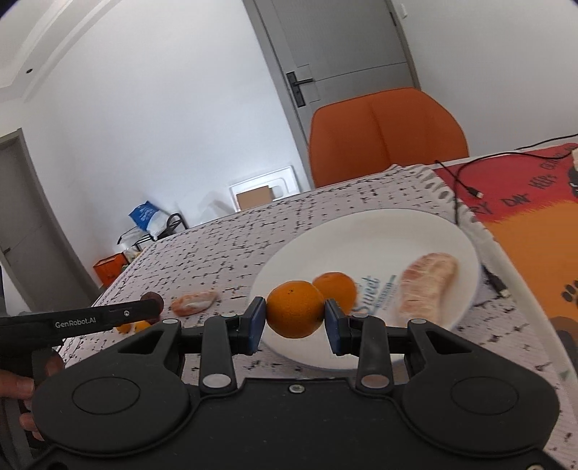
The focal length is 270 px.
Could you work out the distance between the surface at x=131, y=224 and the plate at pixel x=361, y=231? A rough figure will do.
231 cm.

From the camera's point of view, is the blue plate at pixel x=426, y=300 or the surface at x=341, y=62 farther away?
The camera can't see the blue plate from here.

what depth is the surface at x=436, y=276 at
A rough figure will do.
19 cm.

